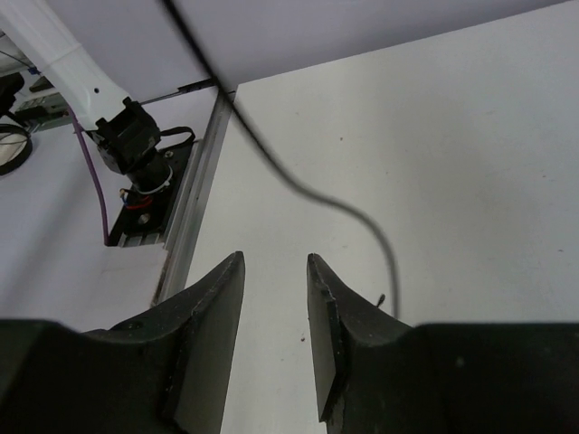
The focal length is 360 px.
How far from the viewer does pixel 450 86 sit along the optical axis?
1.786ft

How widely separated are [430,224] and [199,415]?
1.200 ft

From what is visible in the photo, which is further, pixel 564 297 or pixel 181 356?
pixel 564 297

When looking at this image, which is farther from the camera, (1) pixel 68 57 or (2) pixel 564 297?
(1) pixel 68 57

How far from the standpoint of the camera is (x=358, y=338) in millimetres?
63

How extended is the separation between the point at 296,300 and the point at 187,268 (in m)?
0.16

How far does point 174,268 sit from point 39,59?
29.2cm

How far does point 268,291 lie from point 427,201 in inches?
8.51

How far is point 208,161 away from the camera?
61.4cm

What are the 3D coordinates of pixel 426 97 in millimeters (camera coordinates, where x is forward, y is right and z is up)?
(544, 211, 194)

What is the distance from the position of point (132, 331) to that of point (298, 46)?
2.451ft

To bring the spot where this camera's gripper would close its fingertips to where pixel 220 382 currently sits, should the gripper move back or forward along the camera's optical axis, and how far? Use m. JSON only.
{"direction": "back", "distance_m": 0.040}

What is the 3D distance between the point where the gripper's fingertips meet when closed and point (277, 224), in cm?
31.7

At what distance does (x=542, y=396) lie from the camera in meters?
0.03

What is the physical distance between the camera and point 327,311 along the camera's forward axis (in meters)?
0.09

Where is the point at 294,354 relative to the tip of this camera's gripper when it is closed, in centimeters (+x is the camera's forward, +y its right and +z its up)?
(20.0, 1.1, -11.5)

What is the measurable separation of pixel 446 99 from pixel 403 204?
216 millimetres

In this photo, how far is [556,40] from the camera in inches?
21.34

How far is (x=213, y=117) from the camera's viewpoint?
0.70 meters

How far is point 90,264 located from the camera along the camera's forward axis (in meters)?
0.52

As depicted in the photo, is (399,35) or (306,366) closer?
(306,366)

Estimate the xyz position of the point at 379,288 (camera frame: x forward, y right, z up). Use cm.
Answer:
(36.9, 9.3, -6.9)

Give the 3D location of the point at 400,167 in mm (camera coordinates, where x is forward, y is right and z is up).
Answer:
(468, 146, 72)

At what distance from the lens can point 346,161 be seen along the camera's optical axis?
0.51 metres

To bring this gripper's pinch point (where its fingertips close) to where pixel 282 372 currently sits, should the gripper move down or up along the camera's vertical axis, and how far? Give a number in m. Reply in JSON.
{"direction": "down", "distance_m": 0.129}

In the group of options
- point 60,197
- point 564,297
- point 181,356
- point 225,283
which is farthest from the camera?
point 60,197

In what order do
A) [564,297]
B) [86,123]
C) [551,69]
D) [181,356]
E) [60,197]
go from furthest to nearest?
[60,197]
[551,69]
[86,123]
[564,297]
[181,356]
